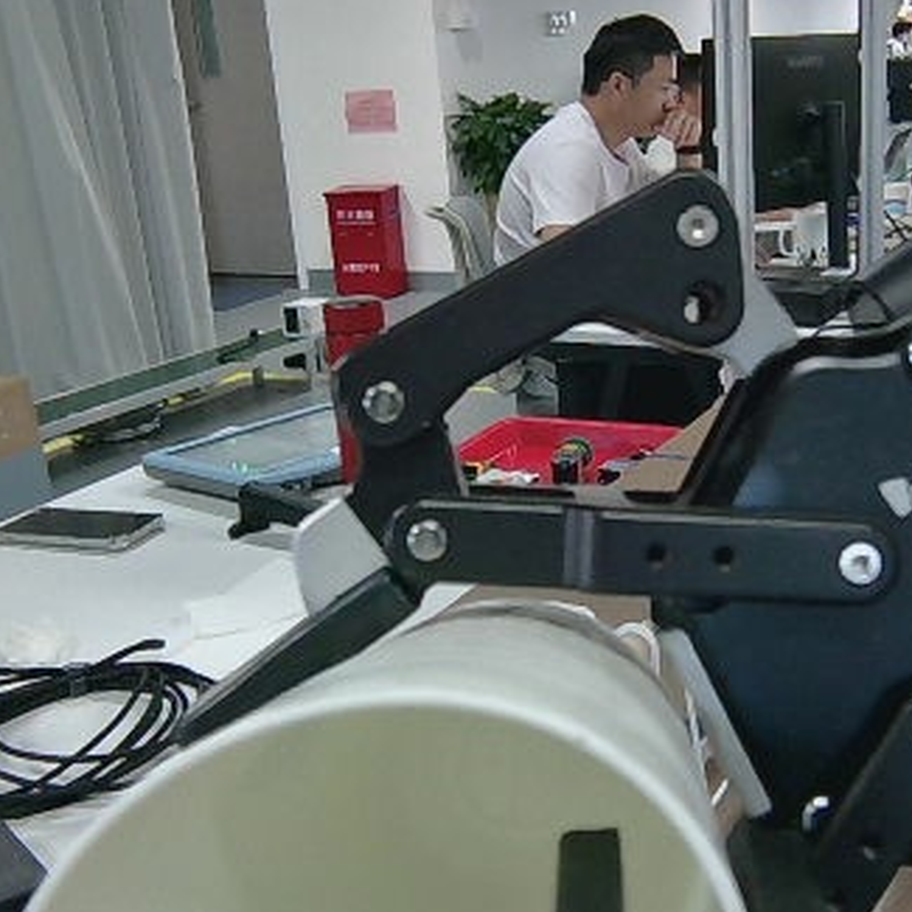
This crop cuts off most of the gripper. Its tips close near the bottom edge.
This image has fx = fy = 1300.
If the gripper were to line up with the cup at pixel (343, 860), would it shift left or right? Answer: Left
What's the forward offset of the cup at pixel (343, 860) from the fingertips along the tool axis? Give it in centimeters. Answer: Roughly 3.3 cm
